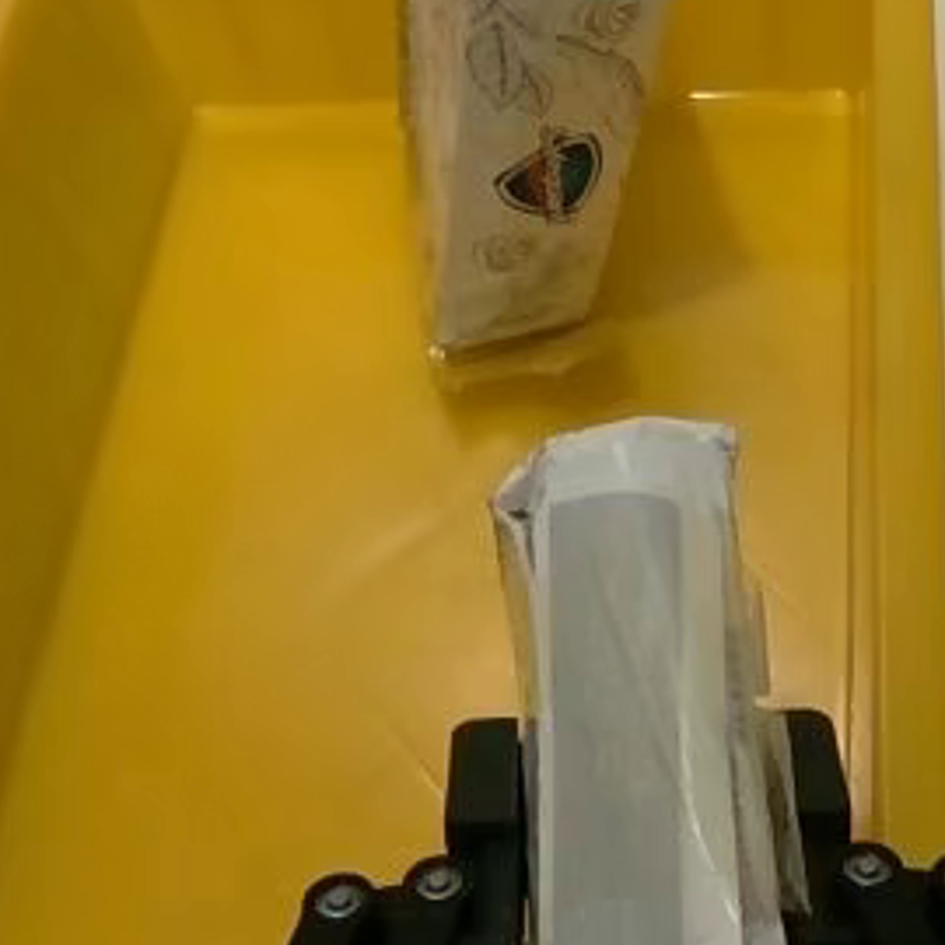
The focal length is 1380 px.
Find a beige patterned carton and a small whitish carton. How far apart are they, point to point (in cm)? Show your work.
Beige patterned carton: at (533, 113), depth ~ 22.7 cm
Small whitish carton: at (635, 600), depth ~ 16.1 cm
Difference across the image ~ 8.0 cm
Depth difference = 22.7 - 16.1 = 6.6 cm
Straight-line distance = sqrt(difference across the image**2 + depth difference**2) = sqrt(8.0**2 + 6.6**2) = 10.4 cm
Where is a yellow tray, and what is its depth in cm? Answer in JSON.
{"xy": [201, 673], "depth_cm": 26.7}
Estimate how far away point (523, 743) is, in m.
0.163
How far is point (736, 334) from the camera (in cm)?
28.6
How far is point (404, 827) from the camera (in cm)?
24.9
